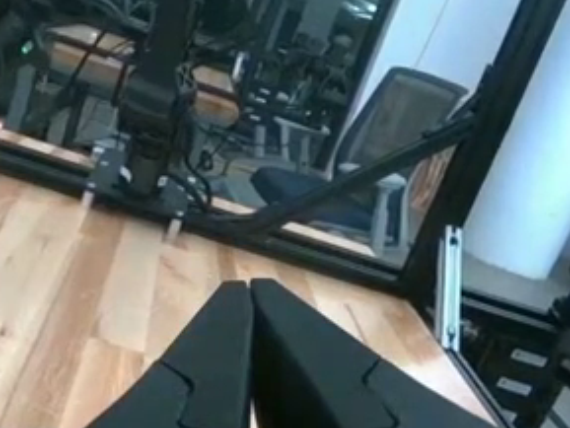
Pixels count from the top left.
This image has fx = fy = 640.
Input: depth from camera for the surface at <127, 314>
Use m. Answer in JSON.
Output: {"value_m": 0.52}
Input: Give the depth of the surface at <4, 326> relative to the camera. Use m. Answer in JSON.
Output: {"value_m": 0.44}
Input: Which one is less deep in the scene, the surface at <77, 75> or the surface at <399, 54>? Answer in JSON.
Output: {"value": "surface at <77, 75>"}
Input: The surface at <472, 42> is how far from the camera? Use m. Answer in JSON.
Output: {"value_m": 3.71}
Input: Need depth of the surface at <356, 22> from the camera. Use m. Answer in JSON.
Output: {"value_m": 3.83}
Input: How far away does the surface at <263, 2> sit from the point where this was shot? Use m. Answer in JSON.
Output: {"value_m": 3.55}
